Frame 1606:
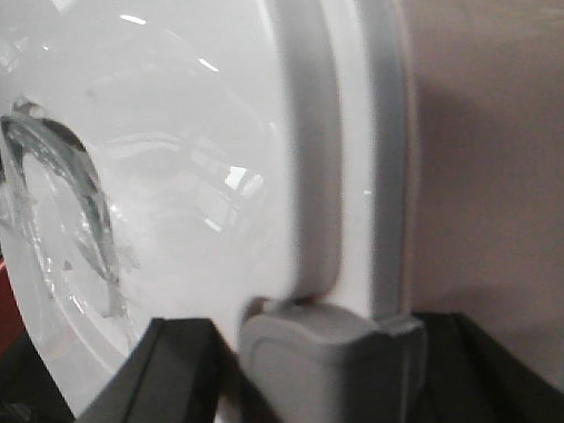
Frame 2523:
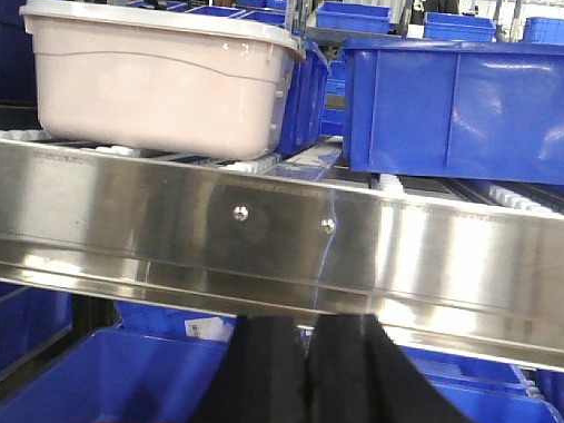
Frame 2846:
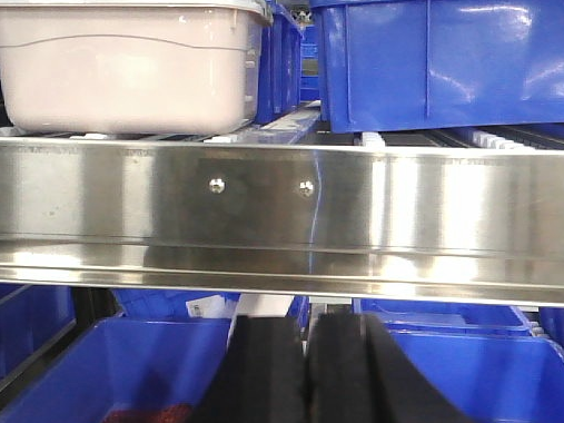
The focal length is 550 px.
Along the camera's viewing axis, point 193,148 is fourteen inches out.
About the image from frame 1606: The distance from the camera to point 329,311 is four inches.
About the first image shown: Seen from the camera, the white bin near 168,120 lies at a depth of four inches.
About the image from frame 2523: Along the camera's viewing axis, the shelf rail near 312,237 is fourteen inches out.
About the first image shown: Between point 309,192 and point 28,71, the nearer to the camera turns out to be point 309,192.
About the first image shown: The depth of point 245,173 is four inches.
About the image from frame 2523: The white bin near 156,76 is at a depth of twenty-four inches.
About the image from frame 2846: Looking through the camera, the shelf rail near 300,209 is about fourteen inches away.
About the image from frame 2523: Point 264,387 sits three inches from the camera.
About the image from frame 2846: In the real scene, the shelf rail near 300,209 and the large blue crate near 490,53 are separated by seventeen inches, point to point.
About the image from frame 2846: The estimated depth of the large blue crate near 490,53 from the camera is twenty-six inches.
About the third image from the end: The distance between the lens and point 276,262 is four inches.
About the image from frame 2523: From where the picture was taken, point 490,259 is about thirteen inches away.
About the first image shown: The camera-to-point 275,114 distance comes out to four inches.
